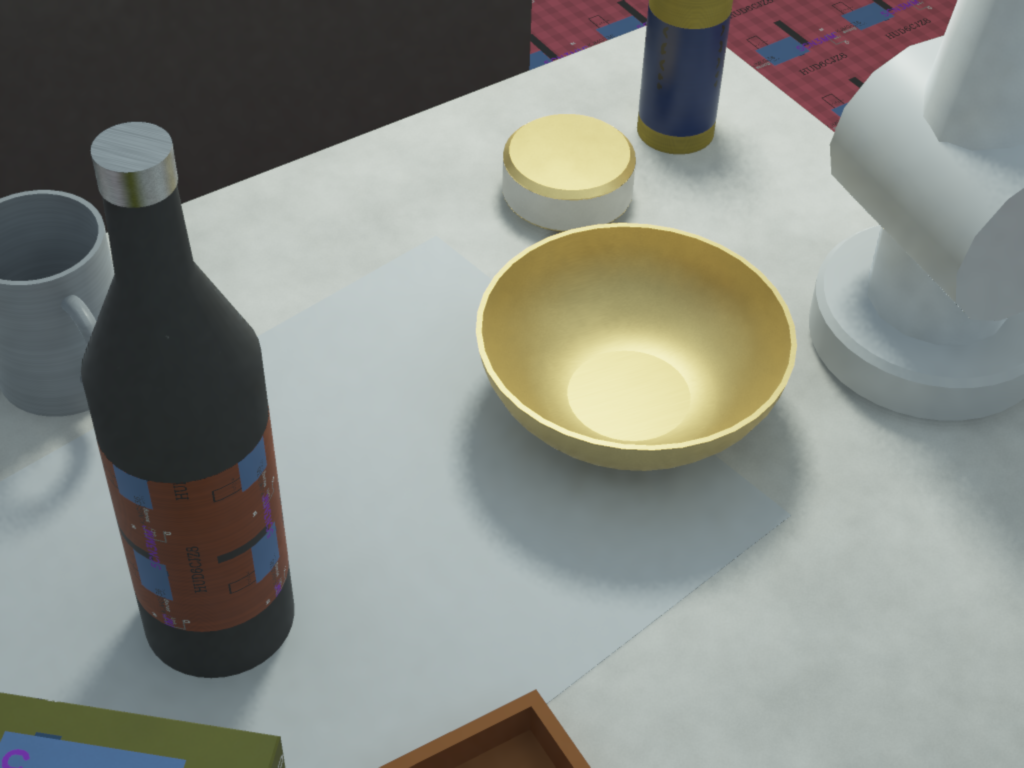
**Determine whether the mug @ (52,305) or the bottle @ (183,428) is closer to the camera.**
bottle

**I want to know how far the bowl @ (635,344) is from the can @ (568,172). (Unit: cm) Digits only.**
13

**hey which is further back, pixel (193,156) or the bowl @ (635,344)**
pixel (193,156)

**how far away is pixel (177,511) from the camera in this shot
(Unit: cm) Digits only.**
71

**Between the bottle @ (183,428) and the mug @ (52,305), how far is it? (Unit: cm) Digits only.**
23

